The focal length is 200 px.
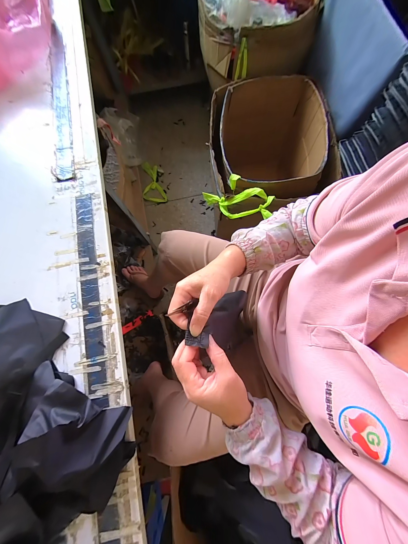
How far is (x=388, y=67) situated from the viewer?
26.41 inches

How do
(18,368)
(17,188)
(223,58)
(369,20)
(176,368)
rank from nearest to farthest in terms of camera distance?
(176,368) < (18,368) < (17,188) < (369,20) < (223,58)

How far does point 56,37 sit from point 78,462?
1102 mm

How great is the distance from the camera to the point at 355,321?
22.3 cm

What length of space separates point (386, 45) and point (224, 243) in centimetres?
88.2

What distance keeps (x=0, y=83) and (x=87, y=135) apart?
31.5 cm

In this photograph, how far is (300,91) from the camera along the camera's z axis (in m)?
0.88

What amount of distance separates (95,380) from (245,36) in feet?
4.13

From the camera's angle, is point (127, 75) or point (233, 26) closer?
point (233, 26)

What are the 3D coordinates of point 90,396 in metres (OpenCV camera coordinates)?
(-0.228, 0.251, 0.396)

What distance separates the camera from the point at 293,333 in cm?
31.1

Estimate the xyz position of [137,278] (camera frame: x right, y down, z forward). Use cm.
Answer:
(-31.7, 3.1, 93.6)

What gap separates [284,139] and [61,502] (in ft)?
5.08

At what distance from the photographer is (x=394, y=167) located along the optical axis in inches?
7.77

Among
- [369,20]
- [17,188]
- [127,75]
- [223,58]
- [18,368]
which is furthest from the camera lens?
[127,75]

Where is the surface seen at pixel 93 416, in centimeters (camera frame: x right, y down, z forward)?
(-21.3, 27.9, 38.1)

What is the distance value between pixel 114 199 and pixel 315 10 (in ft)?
3.58

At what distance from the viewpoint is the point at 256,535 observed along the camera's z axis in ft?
1.60

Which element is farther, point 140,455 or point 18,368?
point 140,455

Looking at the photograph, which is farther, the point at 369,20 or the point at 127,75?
the point at 127,75

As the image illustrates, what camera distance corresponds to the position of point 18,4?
56.5 centimetres

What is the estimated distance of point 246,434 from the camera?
0.25 m

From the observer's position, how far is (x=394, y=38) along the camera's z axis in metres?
0.65
